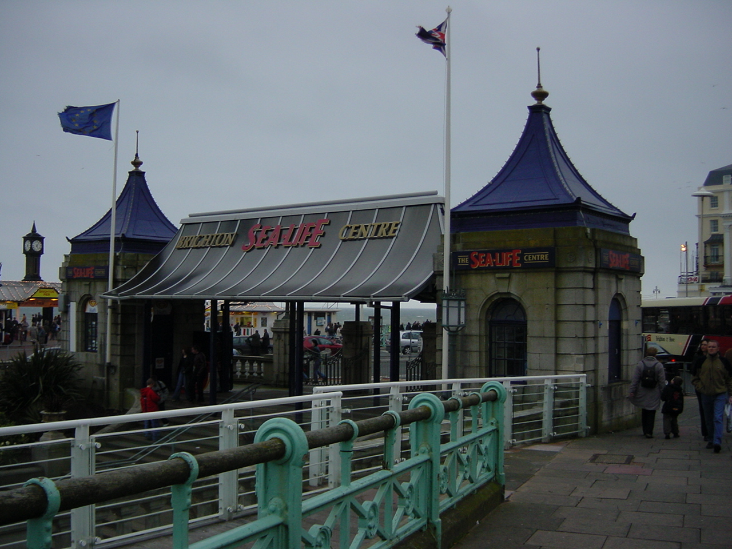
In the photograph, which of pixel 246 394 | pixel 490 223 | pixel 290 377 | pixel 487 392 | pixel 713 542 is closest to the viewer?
pixel 713 542

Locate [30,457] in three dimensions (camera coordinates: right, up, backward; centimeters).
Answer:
(-609, -333, -1293)

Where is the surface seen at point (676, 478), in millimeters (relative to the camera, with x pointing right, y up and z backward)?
(3868, -2544, -8867)

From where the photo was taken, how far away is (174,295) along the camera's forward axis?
18.7 metres

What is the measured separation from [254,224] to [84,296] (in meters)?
6.75

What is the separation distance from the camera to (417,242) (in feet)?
53.9

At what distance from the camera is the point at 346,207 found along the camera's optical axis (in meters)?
18.4

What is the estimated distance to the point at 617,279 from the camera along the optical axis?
48.9 feet

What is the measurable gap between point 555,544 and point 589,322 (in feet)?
26.8

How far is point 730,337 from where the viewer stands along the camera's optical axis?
1070 inches

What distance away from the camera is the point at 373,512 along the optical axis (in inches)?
188

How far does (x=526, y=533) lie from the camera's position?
6508mm

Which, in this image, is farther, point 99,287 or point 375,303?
point 99,287

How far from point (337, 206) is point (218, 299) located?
3895 mm

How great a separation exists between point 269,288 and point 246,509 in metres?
10.9

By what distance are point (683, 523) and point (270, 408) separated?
14362mm

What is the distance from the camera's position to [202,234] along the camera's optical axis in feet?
70.2

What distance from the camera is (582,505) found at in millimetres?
7477

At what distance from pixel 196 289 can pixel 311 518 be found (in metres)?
13.2

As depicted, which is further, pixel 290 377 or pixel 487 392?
pixel 290 377

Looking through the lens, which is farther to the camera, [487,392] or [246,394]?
[246,394]

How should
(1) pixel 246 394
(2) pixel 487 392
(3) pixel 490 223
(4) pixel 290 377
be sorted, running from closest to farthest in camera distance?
(2) pixel 487 392 → (3) pixel 490 223 → (4) pixel 290 377 → (1) pixel 246 394

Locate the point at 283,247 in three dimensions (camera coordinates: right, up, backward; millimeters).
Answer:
(-2229, 733, -19219)
